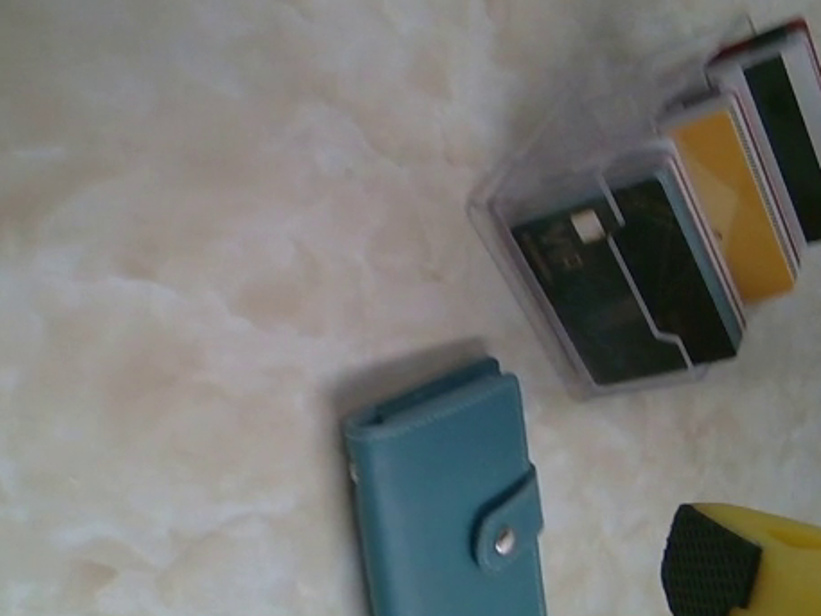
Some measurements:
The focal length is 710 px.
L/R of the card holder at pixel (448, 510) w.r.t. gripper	Right.
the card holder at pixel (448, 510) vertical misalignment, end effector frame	Down: 3.8 in.
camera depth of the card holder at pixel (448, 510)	8.9 in.
